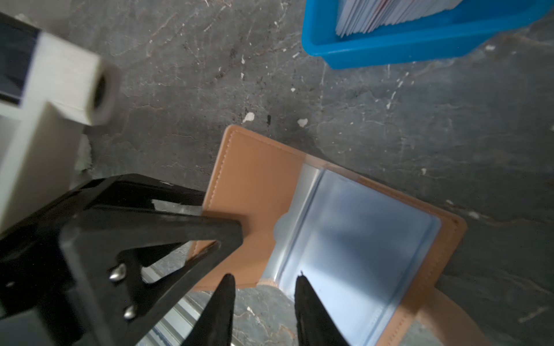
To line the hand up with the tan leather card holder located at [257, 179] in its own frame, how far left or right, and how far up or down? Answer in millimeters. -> 7 millimeters left / 27 millimeters up
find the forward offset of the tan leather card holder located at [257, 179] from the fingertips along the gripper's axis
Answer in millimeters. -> approx. 50 millimeters
